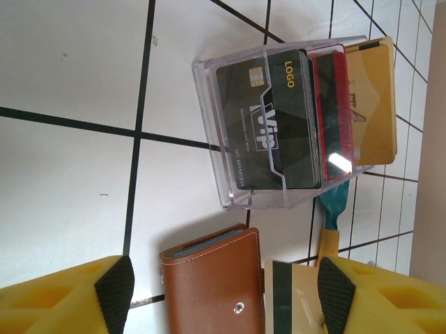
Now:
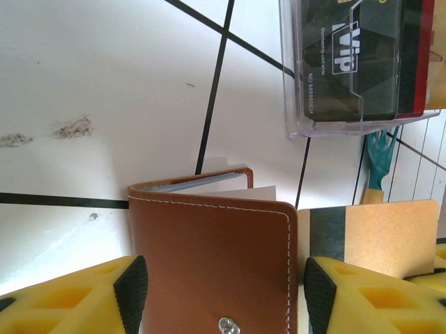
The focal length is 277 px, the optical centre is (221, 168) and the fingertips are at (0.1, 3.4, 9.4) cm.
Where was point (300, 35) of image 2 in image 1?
[221, 116]
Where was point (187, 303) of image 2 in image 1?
out of view
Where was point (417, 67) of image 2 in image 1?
[340, 133]
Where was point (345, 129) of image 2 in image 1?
[275, 203]
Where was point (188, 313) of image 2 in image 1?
out of view
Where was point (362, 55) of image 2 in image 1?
[280, 133]
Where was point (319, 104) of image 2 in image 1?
[248, 177]
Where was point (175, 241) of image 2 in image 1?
out of view
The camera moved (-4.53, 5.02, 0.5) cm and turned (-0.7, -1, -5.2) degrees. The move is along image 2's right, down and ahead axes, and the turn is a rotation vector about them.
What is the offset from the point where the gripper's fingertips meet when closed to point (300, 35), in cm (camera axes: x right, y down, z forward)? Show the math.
Same point in image 1: (221, 116)
Lens distortion: small
Corrected for the turn = (221, 116) rotated by (0.7, 1, 5.2) degrees = (231, 113)
Parallax in y = 113 - 35 = 78 px
Pixels from centre = 113 - 168 = -55 px
Depth = (focal length × move down - pixels from centre × move ahead) / parallax = (277 × 5.02 - (-55) × 0.5) / 78 = (1390.54 - (-27.5)) / 78 = 1418.04 / 78 = 18.2 cm
Right of the camera = (x - centre x) × depth / focal length = (300 - 221) × 18.2 / 277 = 5.2 cm
Down from the camera = (y - centre y) × depth / focal length = (35 - 168) × 18.2 / 277 = -8.7 cm
Offset = (right, down, depth) - fingertips = (5.2, -8.7, 18.2) - (0.1, 3.4, 9.4) = (5.1, -12.1, 8.8) cm
Would the fingertips close on that exact spot? no
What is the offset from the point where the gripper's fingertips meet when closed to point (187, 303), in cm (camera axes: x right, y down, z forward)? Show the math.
Same point in image 1: out of view, so can't triangulate
Depth ≈ 10.7 cm
Right of the camera = (x - centre x) × depth / focal length = (187 - 221) × 10.7 / 277 = -1.3 cm
Down from the camera = (y - centre y) × depth / focal length = (303 - 168) × 10.7 / 277 = 5.2 cm
Offset = (right, down, depth) - fingertips = (-1.3, 5.2, 10.7) - (0.1, 3.4, 9.4) = (-1.4, 1.8, 1.3) cm
Would the fingertips close on that exact spot? no
